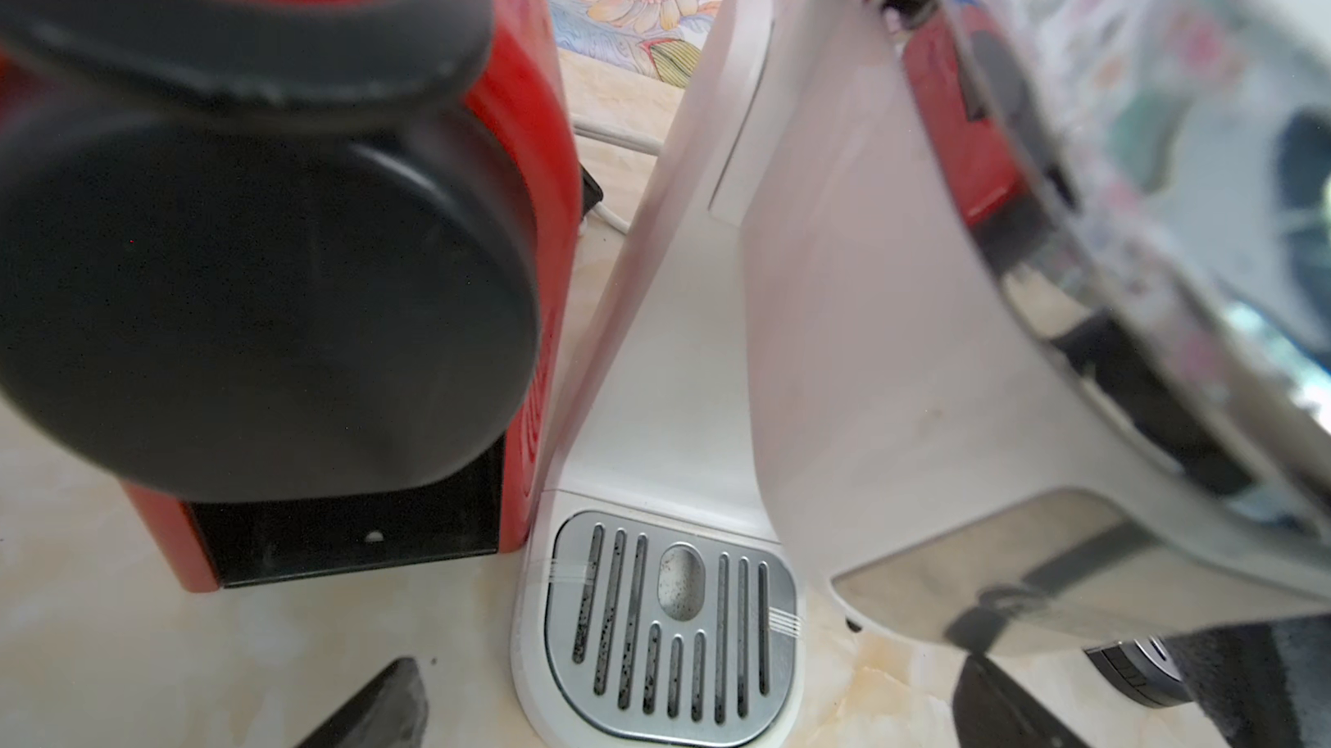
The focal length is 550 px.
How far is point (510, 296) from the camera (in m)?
0.076
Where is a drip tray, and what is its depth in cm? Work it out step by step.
Pixel: (670, 627)
Edge pixels: (547, 613), (794, 659)
Apparent size = sqrt((794 - 547)**2 + (659 - 613)**2) = 251 px
Physical size ~ 9.9 cm
Distance from the camera = focal length * physical size / apparent size = 550 * 9.9 / 251 = 21.7 cm
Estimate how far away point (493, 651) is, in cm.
20.2
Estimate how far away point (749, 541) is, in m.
0.239
